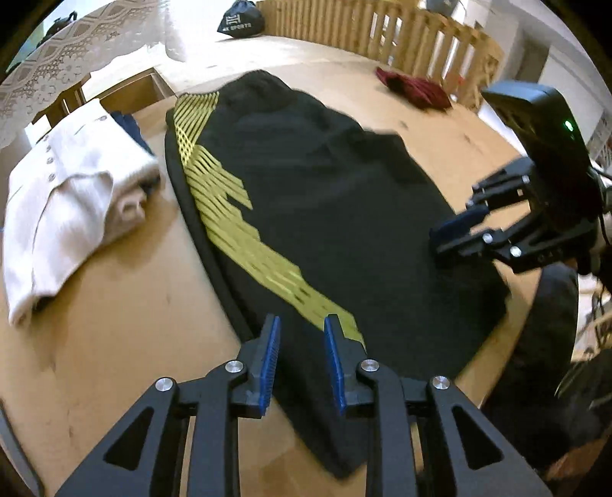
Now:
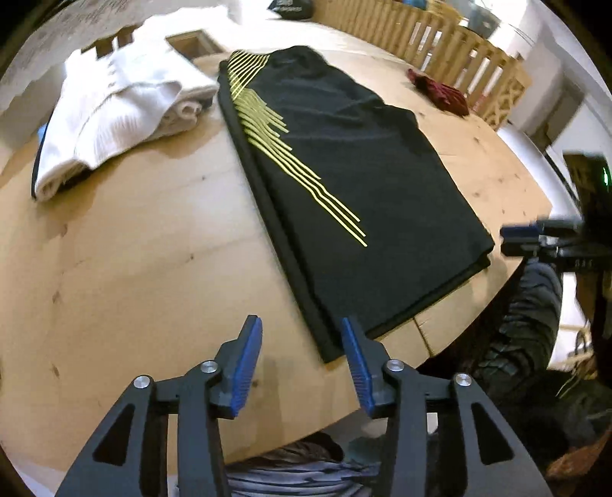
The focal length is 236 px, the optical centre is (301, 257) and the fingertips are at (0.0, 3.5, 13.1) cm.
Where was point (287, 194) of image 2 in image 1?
[260, 307]
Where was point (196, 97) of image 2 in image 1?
[134, 186]
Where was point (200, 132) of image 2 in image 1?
[154, 225]
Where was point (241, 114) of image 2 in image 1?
[193, 191]
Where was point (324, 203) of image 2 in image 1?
[305, 308]
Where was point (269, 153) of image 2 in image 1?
[232, 252]
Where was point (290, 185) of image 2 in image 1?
[263, 296]
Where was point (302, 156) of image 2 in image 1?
[273, 240]
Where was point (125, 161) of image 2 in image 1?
[86, 275]
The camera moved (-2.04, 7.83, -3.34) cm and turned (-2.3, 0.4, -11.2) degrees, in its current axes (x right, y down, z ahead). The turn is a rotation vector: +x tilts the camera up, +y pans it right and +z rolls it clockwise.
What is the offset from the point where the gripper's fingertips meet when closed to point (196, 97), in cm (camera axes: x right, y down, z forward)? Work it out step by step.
Match in image 1: (134, 186)
Lens distortion: noticeable, but triangulation still works here
Corrected for the turn = (134, 186) rotated by (2.3, -0.4, 11.2) degrees = (147, 143)
Shift in x = 147 - 196 = -49 px
Pixels from centre = 147 - 301 = -154 px
Depth = (focal length * move right - pixels from centre * move ahead) / shift = (236 * (-2.04) - (-154) * (-3.34)) / (-49) = (-481.44 - 514.36) / (-49) = -995.8 / (-49) = 20.3 cm
Right of the camera ~ -12.1 cm
Down from the camera ~ -18.3 cm
Offset = (right, down, depth) - fingertips = (-12.1, -18.3, 20.3) - (0.0, 3.5, 13.1) = (-12.1, -21.8, 7.2) cm
Would closing now pinch that exact spot? no
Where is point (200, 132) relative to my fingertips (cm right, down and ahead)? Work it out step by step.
Match in image 1: (154, 225)
Lens distortion: too large to triangulate
Depth ~ 22.9 cm
Right of the camera ~ -11.8 cm
Down from the camera ~ -14.5 cm
Offset = (right, down, depth) - fingertips = (-11.8, -14.5, 22.9) - (0.0, 3.5, 13.1) = (-11.8, -18.0, 9.8) cm
Would closing now pinch that exact spot? no
